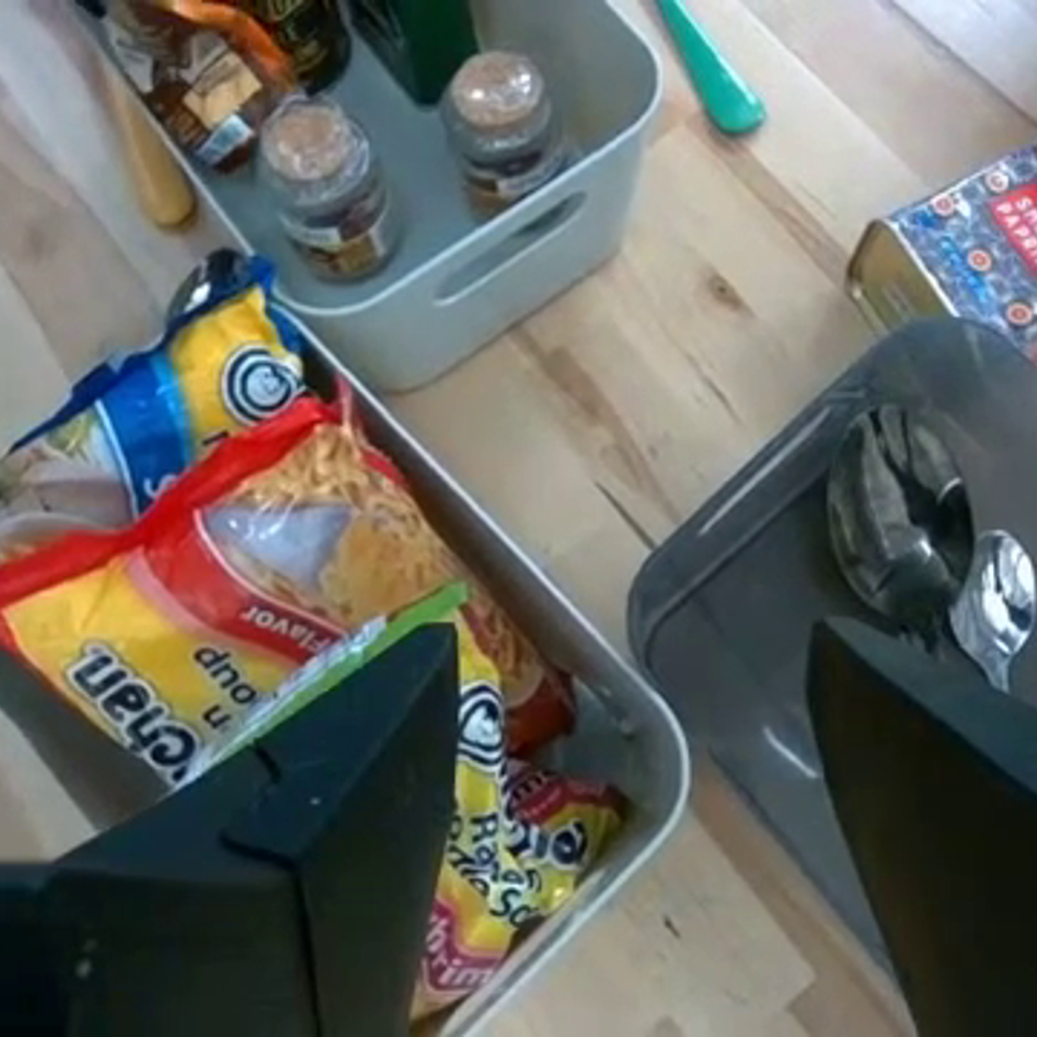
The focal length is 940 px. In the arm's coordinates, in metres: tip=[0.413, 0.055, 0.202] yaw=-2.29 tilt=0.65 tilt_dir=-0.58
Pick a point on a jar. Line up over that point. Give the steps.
Jar: at (324, 177)
Spot straight below the gripper: (658, 731)
Error right in the picture ≈ -0.104 m
Error up in the picture ≈ 0.175 m
Picture right, in the arm's axes = (cos(yaw), sin(yaw)) = (cos(-2.29), sin(-2.29)) = (-0.659, -0.752)
Picture up, in the arm's axes = (-sin(yaw), cos(yaw)) = (0.752, -0.659)
Move = error right × picture right + error up × picture up = -0.104 × (-0.659, -0.752) + 0.175 × (0.752, -0.659) = (0.200, -0.037) m
Goal = tip + move = (0.413, 0.055) + (0.200, -0.037) = (0.613, 0.018) m
Length of the move = √(0.200² + (-0.037)²) = 0.203 m
Lined up already (within 0.02 m)? 0.203 ≥ 0.02, so no
